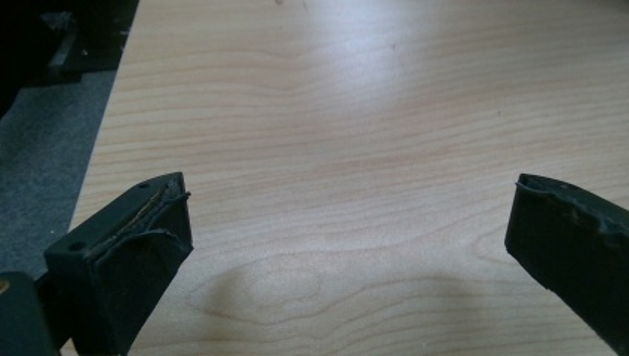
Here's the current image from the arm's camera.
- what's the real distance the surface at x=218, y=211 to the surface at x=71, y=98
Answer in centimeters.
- About 146.7cm
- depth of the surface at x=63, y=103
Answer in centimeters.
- About 122.6cm
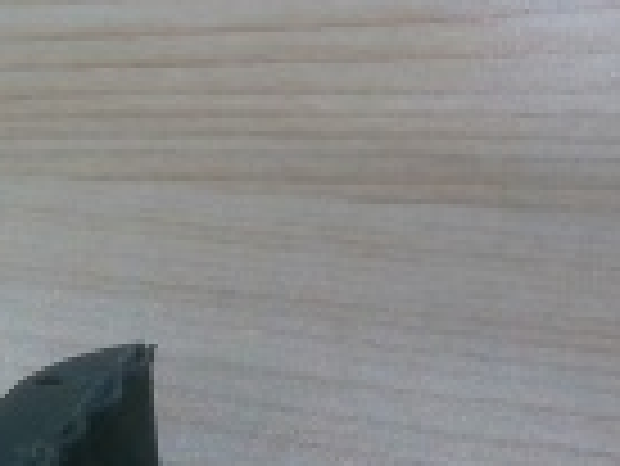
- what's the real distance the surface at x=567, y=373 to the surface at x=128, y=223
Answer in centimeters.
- About 5.8cm
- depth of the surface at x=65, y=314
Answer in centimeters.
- About 12.2cm
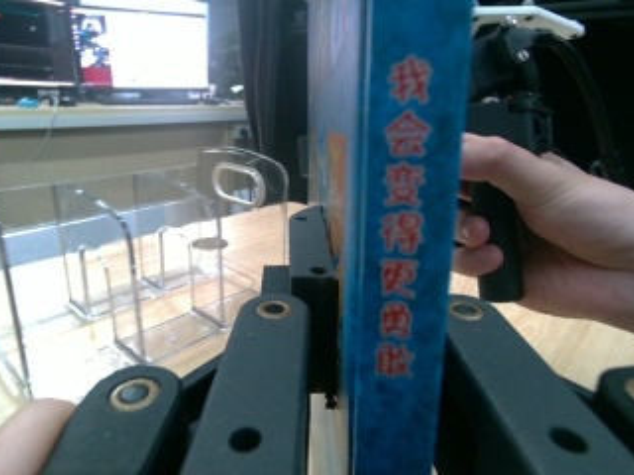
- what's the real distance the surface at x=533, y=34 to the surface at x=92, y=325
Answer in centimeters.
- About 40.3cm
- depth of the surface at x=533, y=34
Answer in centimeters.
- About 23.6cm
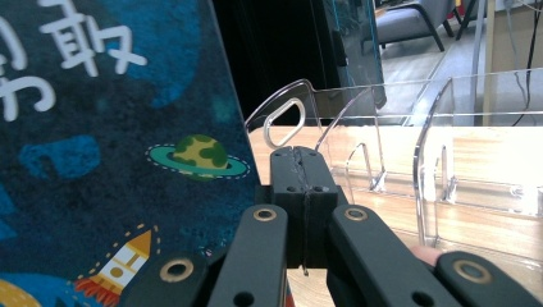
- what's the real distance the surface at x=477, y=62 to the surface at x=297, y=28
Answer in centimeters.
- About 89.8cm
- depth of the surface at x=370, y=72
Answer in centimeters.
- About 169.8cm
